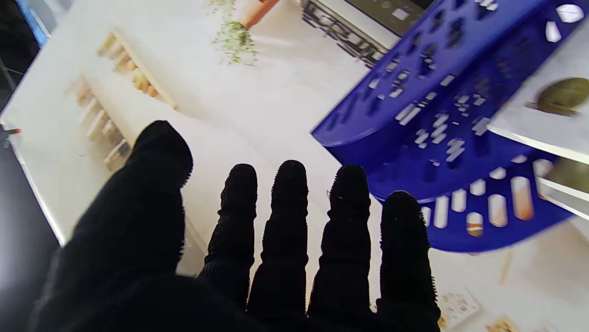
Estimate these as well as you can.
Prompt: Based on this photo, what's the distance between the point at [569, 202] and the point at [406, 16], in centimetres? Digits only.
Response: 50.1

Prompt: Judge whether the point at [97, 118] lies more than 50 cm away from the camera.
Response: Yes.

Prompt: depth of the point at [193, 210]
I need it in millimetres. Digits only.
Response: 678

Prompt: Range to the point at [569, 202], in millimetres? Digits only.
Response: 177

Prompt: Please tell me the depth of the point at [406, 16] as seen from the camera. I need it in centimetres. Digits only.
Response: 52.8

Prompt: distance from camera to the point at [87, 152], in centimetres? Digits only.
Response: 85.7

